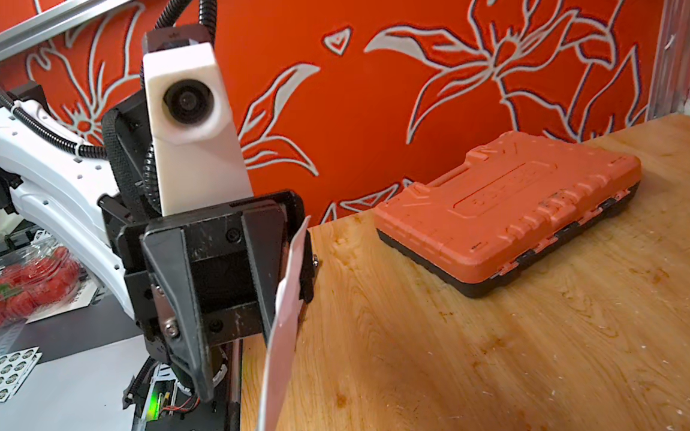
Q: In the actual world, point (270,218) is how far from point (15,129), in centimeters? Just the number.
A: 34.2
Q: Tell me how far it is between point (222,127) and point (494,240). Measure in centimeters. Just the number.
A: 39.2
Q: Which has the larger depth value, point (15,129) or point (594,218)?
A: point (594,218)
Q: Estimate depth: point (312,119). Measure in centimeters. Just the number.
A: 70.4
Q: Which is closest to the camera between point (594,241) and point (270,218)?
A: point (270,218)
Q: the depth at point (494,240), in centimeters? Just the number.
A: 51.0
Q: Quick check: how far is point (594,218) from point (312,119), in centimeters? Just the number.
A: 40.8
